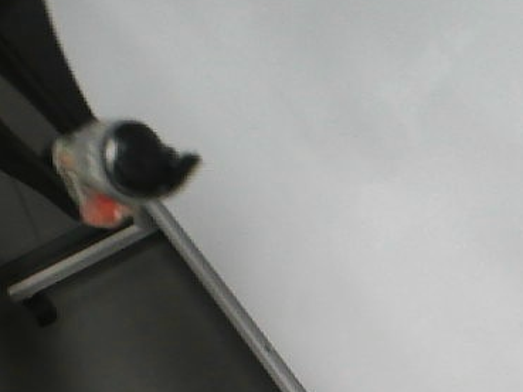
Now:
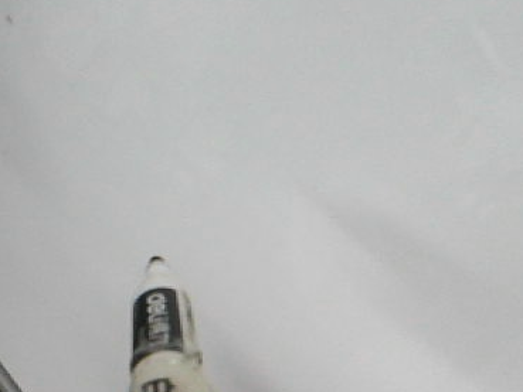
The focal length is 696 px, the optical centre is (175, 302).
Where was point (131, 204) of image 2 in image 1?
[339, 73]
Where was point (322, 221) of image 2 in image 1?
out of view
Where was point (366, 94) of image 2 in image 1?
out of view
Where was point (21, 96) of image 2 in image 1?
out of view
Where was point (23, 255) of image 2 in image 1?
[217, 120]
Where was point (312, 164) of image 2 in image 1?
out of view
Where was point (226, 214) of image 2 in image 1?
[435, 82]
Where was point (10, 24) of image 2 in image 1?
out of view
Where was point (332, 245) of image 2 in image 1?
out of view
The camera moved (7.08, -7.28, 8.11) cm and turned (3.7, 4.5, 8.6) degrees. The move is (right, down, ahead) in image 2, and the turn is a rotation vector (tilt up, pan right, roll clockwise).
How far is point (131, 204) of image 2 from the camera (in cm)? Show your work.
In image 1: (339, 73)
Lens distortion: small
Without the rotation = (339, 73) rotated by (-3.7, -4.5, -8.6) degrees = (248, 107)
Shift in x = 248 - 131 = 117 px
Pixels from centre = 248 - 175 = 73 px
Depth = (focal length * move right - pixels from centre * move ahead) / shift = (696 * 7.08 - 73 * 8.11) / 117 = (4927.68 - 592.03) / 117 = 4335.65 / 117 = 37.1 cm
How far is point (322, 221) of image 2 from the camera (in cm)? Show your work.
In image 1: out of view, so can't triangulate
Depth ≈ 28.8 cm
